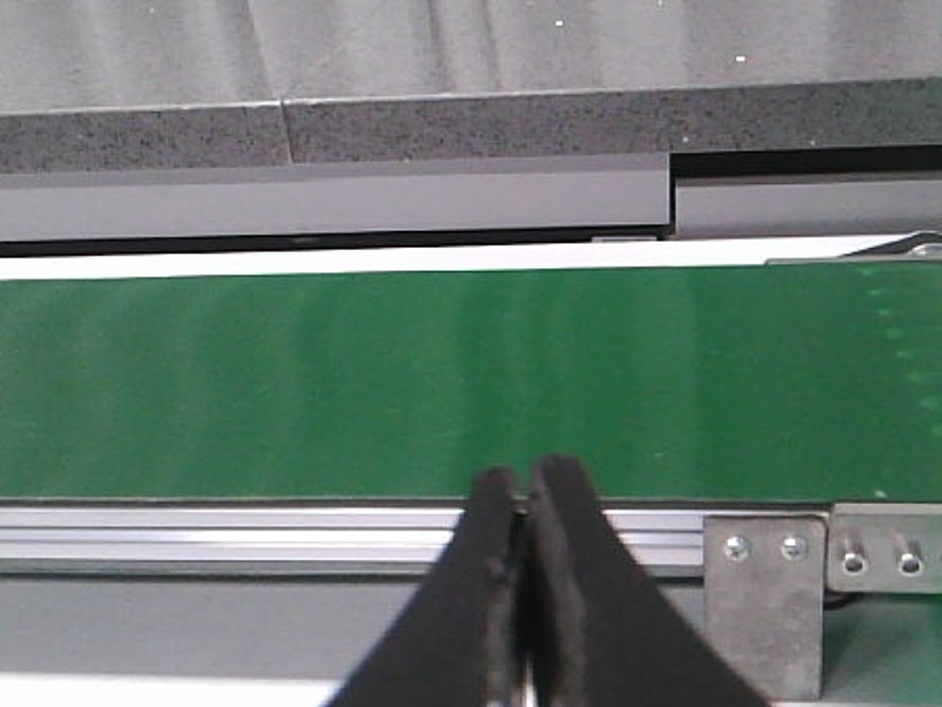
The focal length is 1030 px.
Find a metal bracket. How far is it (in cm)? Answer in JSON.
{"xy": [762, 559], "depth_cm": 29.1}
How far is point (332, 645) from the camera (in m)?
0.348
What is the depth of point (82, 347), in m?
0.400
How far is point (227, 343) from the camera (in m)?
0.394
